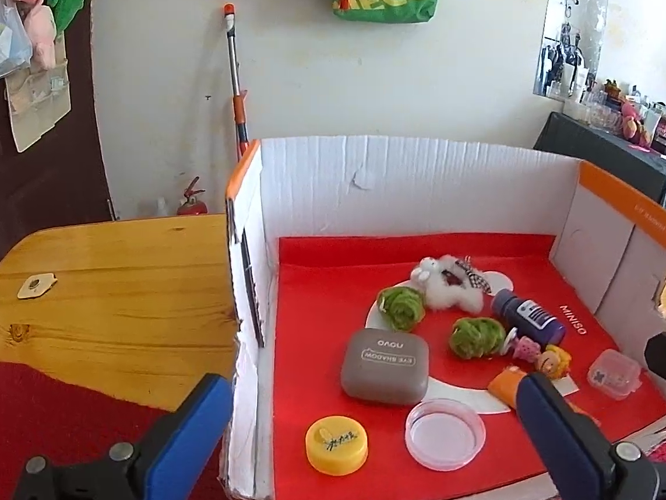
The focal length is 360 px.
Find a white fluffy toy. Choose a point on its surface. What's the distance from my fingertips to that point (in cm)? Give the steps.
Where the fingertips would meet: pixel (373, 368), depth ≈ 13.1 cm
White fluffy toy: pixel (442, 295), depth ≈ 26.4 cm
Ahead = object depth - fingertip depth = 26.4 - 13.1 = 13.3 cm
Right of the fingertips ≈ 5.1 cm
Down from the fingertips ≈ -2.0 cm
Straight-line distance = sqrt(ahead^2 + right^2 + down^2) = sqrt(13.3^2 + 5.1^2 + (-2.0)^2) = 14.4 cm
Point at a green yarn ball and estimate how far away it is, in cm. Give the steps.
Position in the image: (400, 306)
Edges: (379, 309), (425, 309)
Size in the image = 425 - 379 = 46 px
Real size ≈ 3.1 cm
Distance from the camera = focal length * real size / size in the image = 360 * 3.1 / 46 = 24.3 cm
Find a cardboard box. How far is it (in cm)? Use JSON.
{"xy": [613, 251], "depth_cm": 24.8}
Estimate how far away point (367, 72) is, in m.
1.094
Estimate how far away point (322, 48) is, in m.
1.025
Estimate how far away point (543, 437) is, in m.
0.087
